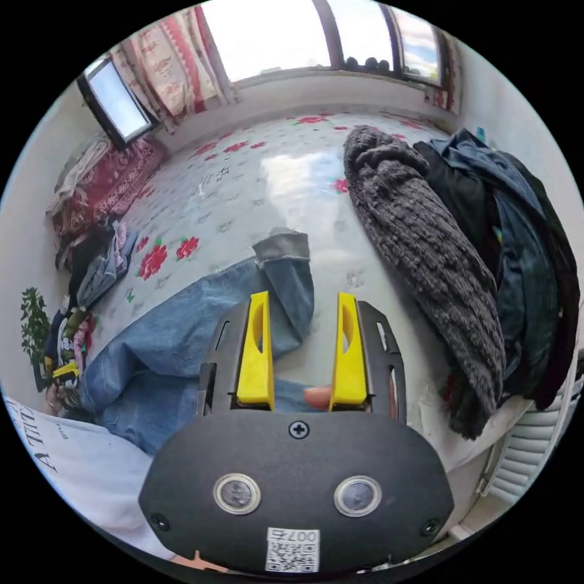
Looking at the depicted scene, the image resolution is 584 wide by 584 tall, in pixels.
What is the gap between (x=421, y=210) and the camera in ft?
0.82

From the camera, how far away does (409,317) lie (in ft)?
0.95

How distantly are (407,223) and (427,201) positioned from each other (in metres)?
0.08

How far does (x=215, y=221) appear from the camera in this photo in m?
0.50

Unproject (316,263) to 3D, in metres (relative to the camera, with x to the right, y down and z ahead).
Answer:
(0.050, -0.077, 0.369)

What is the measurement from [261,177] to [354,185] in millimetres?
365

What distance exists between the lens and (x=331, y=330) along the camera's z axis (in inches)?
12.18

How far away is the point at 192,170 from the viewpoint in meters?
0.78

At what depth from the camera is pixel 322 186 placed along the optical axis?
18.73 inches

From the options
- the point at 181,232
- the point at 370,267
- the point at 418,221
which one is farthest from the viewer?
the point at 181,232

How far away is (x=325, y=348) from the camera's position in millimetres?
299

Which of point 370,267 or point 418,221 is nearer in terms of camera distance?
point 418,221

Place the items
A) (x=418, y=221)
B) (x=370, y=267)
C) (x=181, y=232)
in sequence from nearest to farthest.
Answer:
(x=418, y=221), (x=370, y=267), (x=181, y=232)

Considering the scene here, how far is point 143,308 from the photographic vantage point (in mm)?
425

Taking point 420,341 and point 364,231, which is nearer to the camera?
point 420,341

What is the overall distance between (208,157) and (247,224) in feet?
2.95

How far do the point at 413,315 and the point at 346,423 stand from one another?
0.33 meters

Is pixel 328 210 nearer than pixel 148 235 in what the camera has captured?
Yes

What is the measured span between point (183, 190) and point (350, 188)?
82.5cm

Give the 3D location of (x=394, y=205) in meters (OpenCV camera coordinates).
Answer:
(0.217, -0.199, 0.299)

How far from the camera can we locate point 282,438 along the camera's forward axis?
4.2 centimetres

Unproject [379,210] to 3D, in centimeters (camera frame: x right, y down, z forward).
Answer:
(19.0, -19.5, 32.0)

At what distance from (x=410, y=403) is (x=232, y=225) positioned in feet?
2.00
